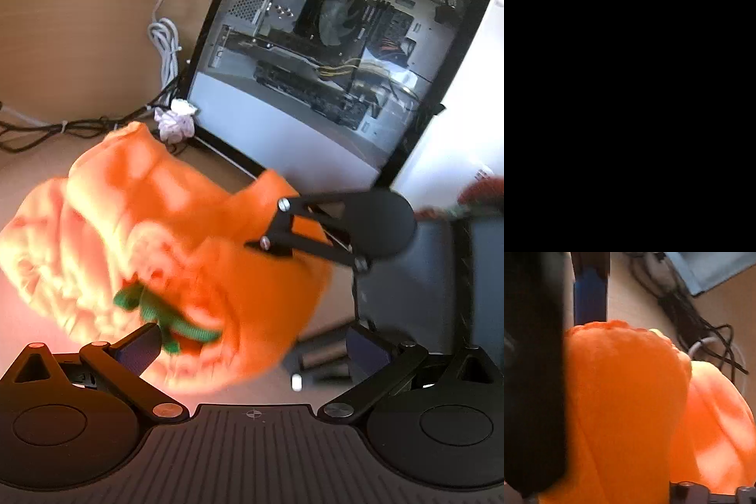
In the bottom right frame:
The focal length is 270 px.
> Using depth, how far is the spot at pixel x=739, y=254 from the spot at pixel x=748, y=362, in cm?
23.3 cm
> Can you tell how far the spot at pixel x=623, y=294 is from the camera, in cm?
41.0 cm
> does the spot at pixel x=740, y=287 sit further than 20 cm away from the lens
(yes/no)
Yes
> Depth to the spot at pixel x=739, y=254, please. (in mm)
287 mm
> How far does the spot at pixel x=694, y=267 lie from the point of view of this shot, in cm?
32.1 cm
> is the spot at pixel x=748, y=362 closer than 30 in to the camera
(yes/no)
Yes
